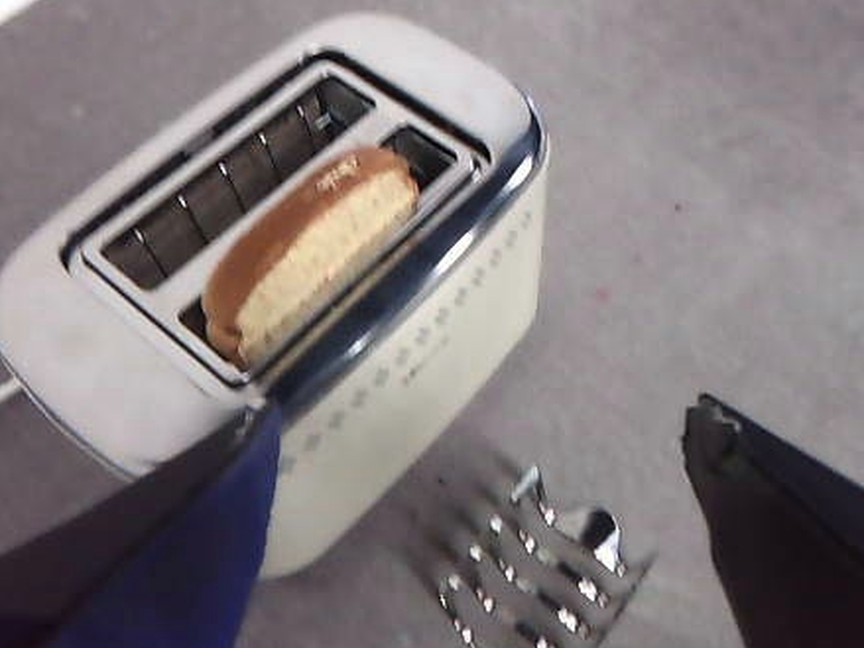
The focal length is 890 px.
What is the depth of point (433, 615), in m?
0.478
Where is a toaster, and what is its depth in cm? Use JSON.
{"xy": [97, 316], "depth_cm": 37.6}
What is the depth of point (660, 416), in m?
0.539
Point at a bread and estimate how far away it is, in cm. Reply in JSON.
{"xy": [333, 225], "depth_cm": 35.5}
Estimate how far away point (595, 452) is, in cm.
52.7
